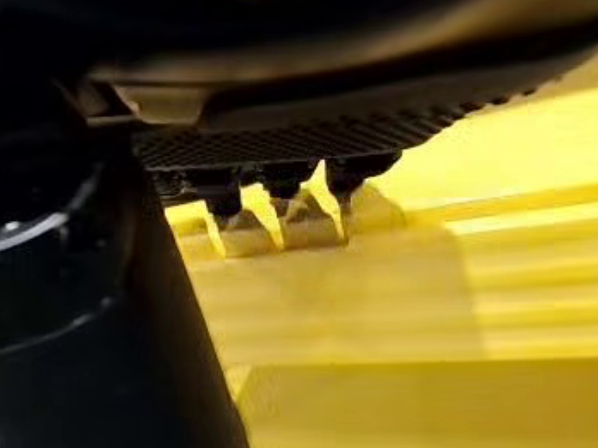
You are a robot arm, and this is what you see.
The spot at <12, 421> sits 5.5 cm from the camera.
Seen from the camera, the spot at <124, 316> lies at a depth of 5.7 cm.
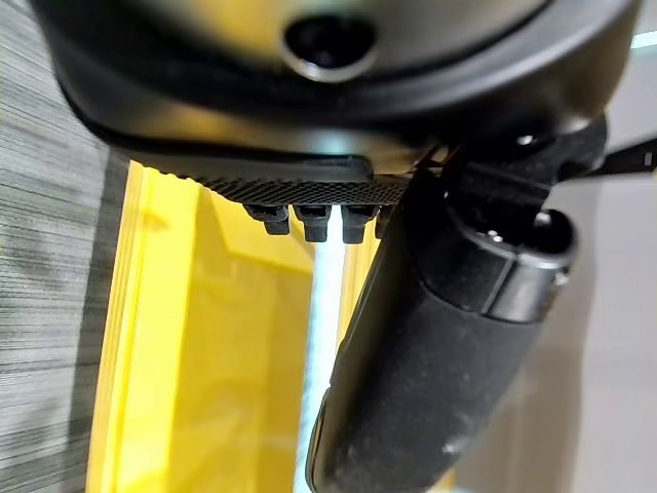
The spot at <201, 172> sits 6.9 cm from the camera.
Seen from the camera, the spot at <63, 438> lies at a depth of 49.2 cm.
